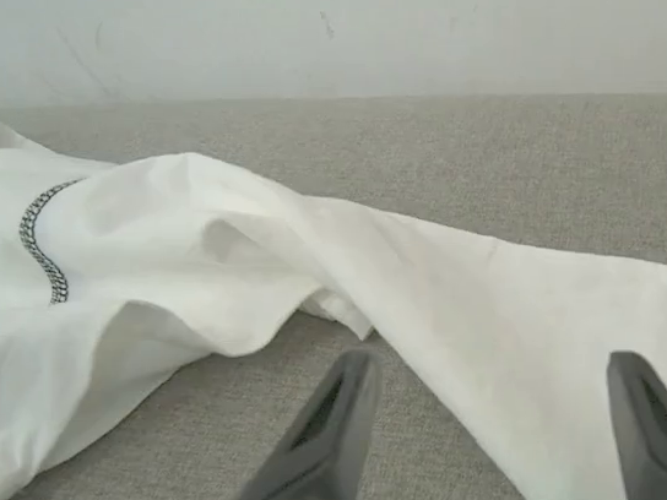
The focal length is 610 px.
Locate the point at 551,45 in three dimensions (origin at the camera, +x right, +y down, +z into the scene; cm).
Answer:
(16.3, -15.8, 44.9)

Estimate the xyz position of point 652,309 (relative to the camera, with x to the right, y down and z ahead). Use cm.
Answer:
(10.7, 2.0, 18.9)

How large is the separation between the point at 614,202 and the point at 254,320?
15.3 cm

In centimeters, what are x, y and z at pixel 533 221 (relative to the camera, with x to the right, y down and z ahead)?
(8.2, -1.3, 24.5)

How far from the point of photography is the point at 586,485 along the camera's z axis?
0.149 meters

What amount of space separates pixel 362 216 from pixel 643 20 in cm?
32.2

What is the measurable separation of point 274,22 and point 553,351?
432 mm

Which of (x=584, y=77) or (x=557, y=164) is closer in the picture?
(x=557, y=164)

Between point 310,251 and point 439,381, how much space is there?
62 mm

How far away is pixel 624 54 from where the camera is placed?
42.8 centimetres

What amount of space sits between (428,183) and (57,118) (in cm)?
30.0

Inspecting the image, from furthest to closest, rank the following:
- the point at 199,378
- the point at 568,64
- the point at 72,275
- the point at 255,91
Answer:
1. the point at 255,91
2. the point at 568,64
3. the point at 72,275
4. the point at 199,378

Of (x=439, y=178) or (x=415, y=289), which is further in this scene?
(x=439, y=178)

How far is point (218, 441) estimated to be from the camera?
0.201m

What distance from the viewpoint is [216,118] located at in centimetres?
41.1

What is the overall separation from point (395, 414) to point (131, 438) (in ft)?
0.280

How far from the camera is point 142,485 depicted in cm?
19.7

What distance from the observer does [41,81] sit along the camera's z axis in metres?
0.697

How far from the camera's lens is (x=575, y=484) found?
0.491ft

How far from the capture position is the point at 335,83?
1.823 feet

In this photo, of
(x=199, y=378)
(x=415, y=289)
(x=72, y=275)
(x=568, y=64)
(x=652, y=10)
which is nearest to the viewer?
(x=415, y=289)

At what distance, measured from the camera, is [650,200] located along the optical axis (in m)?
0.238

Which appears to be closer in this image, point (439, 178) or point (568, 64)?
point (439, 178)
